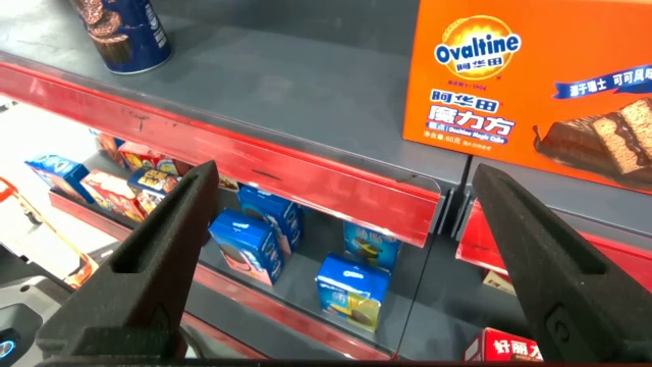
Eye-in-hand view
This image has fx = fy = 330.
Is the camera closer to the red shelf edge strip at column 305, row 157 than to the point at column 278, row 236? Yes.
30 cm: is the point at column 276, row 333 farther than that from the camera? Yes.
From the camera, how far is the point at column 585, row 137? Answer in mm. Approx. 185 mm.
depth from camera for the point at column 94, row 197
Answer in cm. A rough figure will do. Approx. 73 cm.
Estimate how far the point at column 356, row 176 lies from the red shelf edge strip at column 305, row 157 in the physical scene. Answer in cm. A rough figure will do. Approx. 4 cm.
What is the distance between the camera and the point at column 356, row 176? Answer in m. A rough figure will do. Approx. 0.23 m.
